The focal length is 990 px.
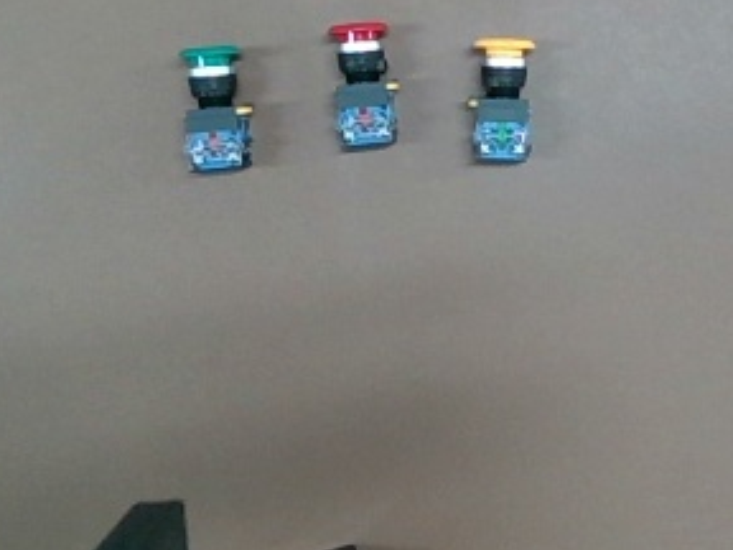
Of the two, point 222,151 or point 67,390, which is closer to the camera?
point 222,151

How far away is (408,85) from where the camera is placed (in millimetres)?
641

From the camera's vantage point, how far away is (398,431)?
673mm

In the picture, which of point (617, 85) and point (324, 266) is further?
point (324, 266)

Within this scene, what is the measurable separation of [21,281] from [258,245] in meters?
0.157

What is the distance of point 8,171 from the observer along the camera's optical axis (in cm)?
68.7

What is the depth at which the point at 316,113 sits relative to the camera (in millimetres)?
652

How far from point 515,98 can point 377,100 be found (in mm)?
87

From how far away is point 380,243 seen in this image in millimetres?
658

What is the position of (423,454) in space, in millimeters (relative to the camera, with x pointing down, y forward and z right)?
(118, 673, 40)

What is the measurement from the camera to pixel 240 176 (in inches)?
26.20

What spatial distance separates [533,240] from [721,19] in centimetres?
19.2

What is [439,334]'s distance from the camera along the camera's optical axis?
2.167ft

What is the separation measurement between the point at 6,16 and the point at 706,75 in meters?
0.459

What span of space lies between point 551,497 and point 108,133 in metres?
0.377

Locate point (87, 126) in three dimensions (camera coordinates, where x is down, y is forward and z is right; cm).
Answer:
(-9.9, 67.6, -17.9)

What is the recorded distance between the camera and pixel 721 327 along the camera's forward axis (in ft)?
2.074

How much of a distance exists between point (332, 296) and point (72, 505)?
22.0 centimetres

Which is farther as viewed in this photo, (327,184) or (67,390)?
(67,390)

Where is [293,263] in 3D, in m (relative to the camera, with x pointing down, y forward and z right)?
(-0.009, 0.668, -0.045)

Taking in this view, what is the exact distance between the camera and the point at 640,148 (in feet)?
2.046
